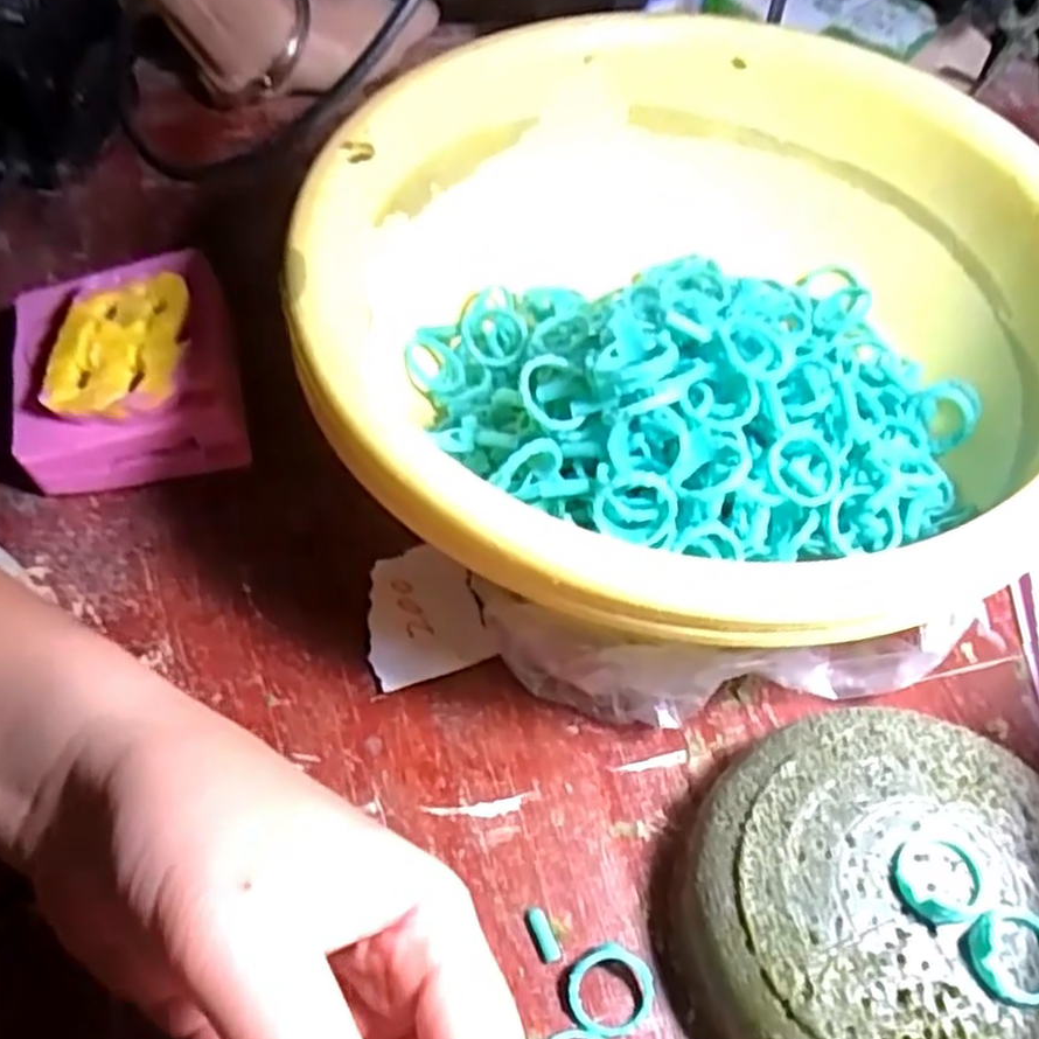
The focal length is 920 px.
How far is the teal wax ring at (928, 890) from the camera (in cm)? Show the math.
Edge pixels: (935, 837), (935, 929)
Physical size ≈ 2.2 cm
Size in pixels = 929 − 837 = 92 px
Depth = focal length × physical size / size in pixels = 920 × 2.2 / 92 = 22.0 cm
